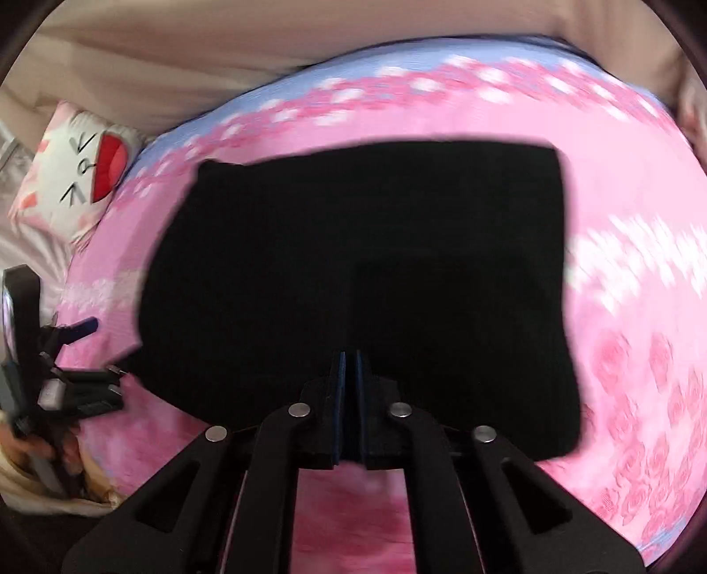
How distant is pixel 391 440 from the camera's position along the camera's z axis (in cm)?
6.3

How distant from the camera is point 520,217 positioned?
13.8 centimetres

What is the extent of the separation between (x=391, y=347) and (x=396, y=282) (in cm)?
3.4

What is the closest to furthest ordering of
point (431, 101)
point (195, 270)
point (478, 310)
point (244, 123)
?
1. point (478, 310)
2. point (195, 270)
3. point (431, 101)
4. point (244, 123)

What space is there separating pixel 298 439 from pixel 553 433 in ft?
0.389

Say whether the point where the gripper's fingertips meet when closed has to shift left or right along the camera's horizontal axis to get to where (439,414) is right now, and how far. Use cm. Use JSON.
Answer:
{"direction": "right", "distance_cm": 3.8}

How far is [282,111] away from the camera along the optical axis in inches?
13.13

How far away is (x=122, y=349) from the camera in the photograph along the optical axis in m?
0.191

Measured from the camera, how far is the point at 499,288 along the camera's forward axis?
0.126 metres

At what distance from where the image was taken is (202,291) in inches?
6.69

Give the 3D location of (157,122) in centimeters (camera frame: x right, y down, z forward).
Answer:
(-45.8, -39.0, 42.5)

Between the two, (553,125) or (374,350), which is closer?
(374,350)

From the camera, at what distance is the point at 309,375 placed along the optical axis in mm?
132

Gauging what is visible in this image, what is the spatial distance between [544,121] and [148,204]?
0.528 meters

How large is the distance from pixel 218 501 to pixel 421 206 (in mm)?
163

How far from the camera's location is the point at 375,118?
266 millimetres

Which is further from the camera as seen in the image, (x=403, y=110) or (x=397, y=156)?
(x=403, y=110)

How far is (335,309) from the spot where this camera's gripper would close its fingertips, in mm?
30

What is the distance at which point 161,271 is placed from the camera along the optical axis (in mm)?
192

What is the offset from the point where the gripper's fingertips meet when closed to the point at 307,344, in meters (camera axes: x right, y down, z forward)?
(-0.025, -0.008, 0.009)

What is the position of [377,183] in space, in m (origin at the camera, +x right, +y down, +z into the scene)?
(0.016, -0.067, 0.166)

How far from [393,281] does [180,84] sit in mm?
550

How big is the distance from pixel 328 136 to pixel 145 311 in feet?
0.852

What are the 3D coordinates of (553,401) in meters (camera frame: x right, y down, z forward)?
(0.098, 0.055, 0.098)

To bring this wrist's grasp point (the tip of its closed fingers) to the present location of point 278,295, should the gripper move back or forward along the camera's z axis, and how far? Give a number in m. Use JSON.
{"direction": "forward", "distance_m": 0.025}

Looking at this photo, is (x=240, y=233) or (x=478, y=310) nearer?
(x=478, y=310)

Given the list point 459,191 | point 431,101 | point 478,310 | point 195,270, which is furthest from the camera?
point 431,101
